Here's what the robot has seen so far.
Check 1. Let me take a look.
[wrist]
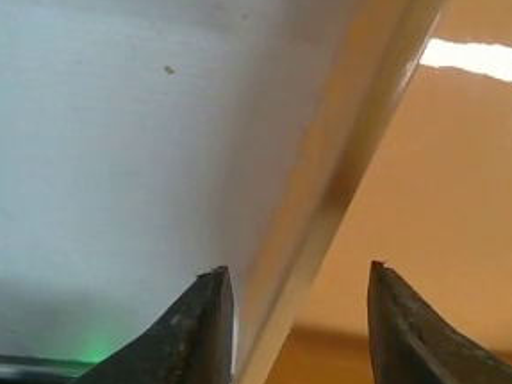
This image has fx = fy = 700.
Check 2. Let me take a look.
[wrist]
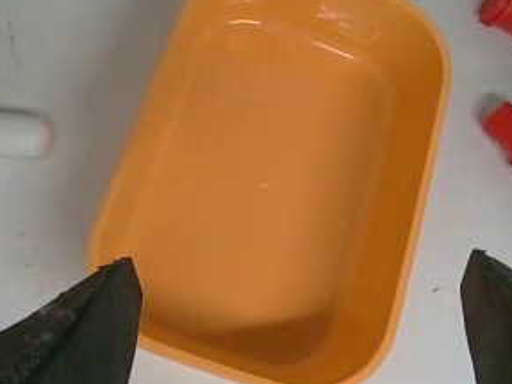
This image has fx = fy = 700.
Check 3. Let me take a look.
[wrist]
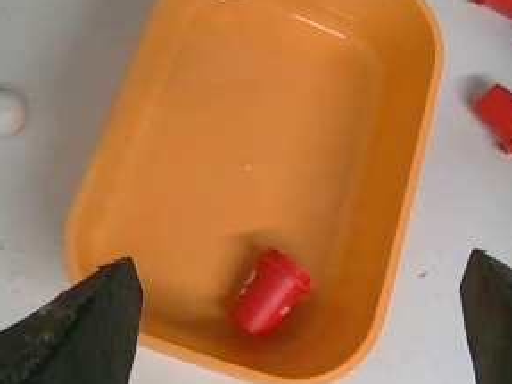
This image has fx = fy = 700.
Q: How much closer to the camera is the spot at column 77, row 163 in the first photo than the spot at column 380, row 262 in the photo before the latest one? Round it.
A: 0.19 m
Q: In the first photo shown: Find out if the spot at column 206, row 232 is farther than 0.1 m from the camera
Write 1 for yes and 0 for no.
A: 1
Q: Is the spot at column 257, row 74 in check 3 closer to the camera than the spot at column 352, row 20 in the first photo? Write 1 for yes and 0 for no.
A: 0
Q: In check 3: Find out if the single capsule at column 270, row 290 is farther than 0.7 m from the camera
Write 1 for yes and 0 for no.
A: 0
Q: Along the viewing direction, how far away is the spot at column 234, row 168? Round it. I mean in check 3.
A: 0.42 m
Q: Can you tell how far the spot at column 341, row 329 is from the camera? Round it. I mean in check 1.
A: 0.26 m
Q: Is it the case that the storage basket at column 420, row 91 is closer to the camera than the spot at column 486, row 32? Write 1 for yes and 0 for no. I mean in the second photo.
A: 1
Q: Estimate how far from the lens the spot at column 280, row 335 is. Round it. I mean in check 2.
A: 0.42 m
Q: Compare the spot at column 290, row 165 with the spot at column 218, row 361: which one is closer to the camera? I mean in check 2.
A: the spot at column 218, row 361
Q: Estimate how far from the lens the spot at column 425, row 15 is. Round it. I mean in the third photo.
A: 0.40 m
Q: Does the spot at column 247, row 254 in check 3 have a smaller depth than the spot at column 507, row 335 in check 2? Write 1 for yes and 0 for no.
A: 0
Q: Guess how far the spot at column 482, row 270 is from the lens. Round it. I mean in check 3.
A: 0.13 m
